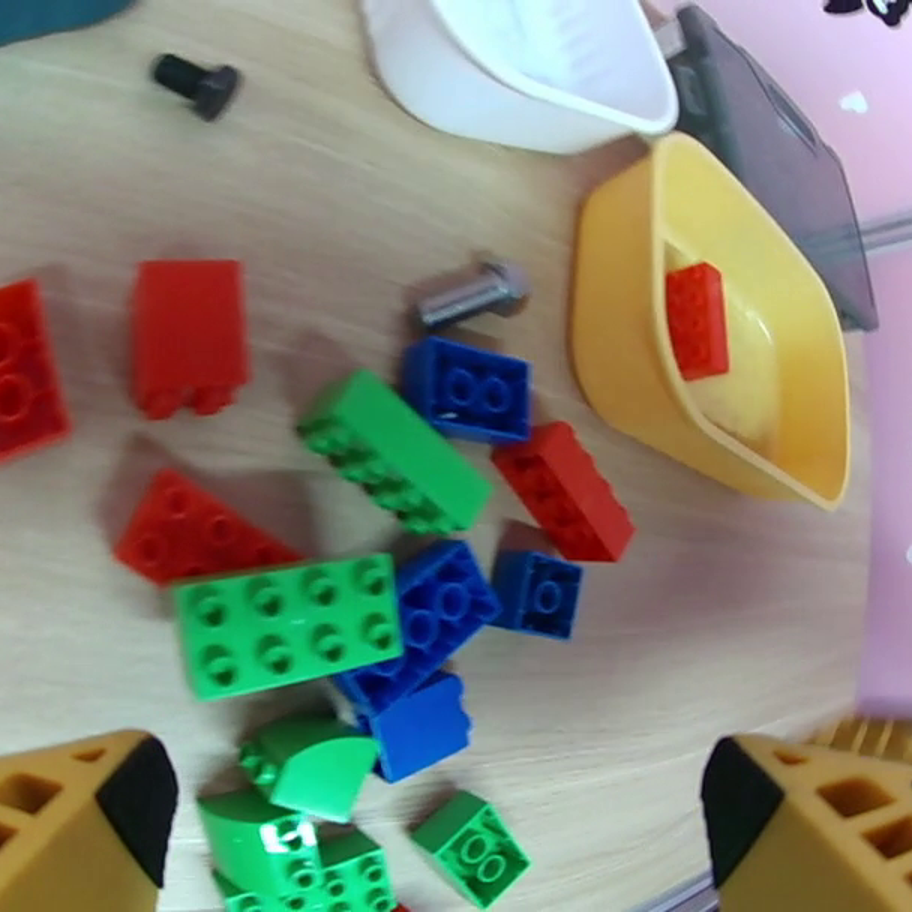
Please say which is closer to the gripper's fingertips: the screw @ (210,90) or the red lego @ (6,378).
the red lego
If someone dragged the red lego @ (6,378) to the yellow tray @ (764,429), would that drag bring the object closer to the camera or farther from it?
farther
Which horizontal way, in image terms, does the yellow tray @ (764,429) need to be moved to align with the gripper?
left
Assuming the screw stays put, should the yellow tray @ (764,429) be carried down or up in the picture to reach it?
up
